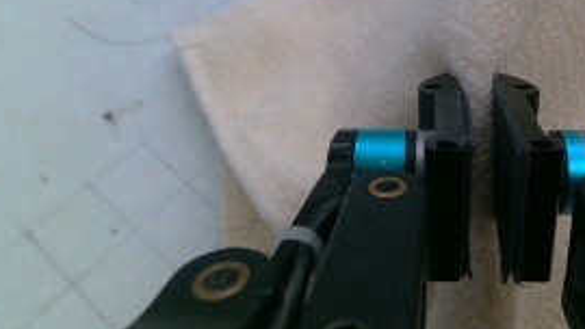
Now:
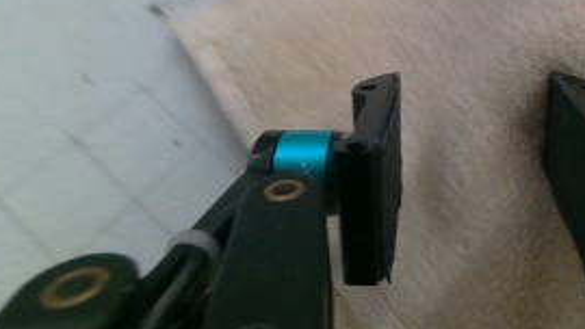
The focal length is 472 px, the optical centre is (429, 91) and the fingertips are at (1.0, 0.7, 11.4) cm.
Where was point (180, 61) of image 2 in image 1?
[125, 158]
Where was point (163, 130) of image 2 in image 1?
[103, 221]
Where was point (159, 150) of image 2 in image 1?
[97, 238]
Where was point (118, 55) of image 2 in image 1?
[72, 157]
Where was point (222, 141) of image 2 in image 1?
[153, 227]
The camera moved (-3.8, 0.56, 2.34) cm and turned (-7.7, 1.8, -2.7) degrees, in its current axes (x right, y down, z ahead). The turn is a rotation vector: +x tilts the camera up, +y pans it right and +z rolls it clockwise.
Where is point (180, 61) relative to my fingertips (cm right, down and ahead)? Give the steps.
Match in image 1: (125, 158)
Lens distortion: small
Corrected for the turn = (125, 158) rotated by (7.7, -1.8, 2.7) degrees = (105, 80)
Shift in x = 105 - 180 = -75 px
Pixels from centre = 105 - 429 = -324 px
Depth = (focal length · move right - pixels from centre · move ahead) / shift = (472 · (-3.8) - (-324) · 2.34) / (-75) = (-1793.6 - (-758.16)) / (-75) = -1035.44 / (-75) = 13.8 cm
Right of the camera = (x - centre x) · depth / focal length = (180 - 429) · 13.8 / 472 = -7.3 cm
Down from the camera = (y - centre y) · depth / focal length = (61 - 91) · 13.8 / 472 = -0.9 cm
Offset = (right, down, depth) - fingertips = (-7.3, -0.9, 13.8) - (1.0, 0.7, 11.4) = (-8.3, -1.6, 2.4) cm
Would closing now pinch that exact spot? no
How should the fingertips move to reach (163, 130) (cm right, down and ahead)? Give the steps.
Match in image 1: (103, 221)
Lens distortion: small
Corrected for the turn = (103, 221) rotated by (7.7, -1.8, 2.7) degrees = (85, 141)
Shift in x = 85 - 163 = -78 px
Pixels from centre = 85 - 429 = -344 px
Depth = (focal length · move right - pixels from centre · move ahead) / shift = (472 · (-3.8) - (-344) · 2.34) / (-78) = (-1793.6 - (-804.96)) / (-78) = -988.64 / (-78) = 12.7 cm
Right of the camera = (x - centre x) · depth / focal length = (163 - 429) · 12.7 / 472 = -7.2 cm
Down from the camera = (y - centre y) · depth / focal length = (130 - 91) · 12.7 / 472 = 1.0 cm
Offset = (right, down, depth) - fingertips = (-7.2, 1.0, 12.7) - (1.0, 0.7, 11.4) = (-8.2, 0.3, 1.3) cm
Would closing now pinch that exact spot? no
